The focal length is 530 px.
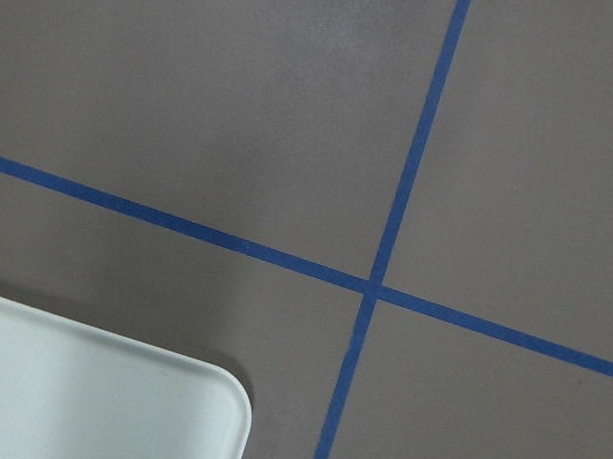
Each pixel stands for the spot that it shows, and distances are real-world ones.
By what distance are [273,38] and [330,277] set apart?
17.7 centimetres

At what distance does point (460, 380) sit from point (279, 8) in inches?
11.60

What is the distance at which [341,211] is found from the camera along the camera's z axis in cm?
37.8

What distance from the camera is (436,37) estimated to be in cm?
39.0

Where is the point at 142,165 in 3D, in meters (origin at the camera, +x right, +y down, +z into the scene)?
(-0.115, -0.045, 0.370)

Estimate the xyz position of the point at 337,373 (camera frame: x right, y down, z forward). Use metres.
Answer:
(0.021, 0.099, 0.372)

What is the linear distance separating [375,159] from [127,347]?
21.6 cm

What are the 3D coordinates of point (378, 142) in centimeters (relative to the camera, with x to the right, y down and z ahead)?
(5.1, -6.3, 38.3)

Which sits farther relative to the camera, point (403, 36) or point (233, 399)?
point (403, 36)

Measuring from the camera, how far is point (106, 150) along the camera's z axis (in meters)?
0.369

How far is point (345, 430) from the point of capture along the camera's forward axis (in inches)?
14.58

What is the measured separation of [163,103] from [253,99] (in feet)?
0.210

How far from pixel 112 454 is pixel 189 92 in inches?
9.98

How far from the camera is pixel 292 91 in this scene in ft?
1.248

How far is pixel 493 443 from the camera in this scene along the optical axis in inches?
14.84

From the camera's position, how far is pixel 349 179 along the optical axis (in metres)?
0.380

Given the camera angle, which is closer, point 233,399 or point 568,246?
point 233,399

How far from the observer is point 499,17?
0.395 m

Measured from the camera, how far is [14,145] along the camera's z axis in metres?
0.365

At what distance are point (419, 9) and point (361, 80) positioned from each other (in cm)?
6.9
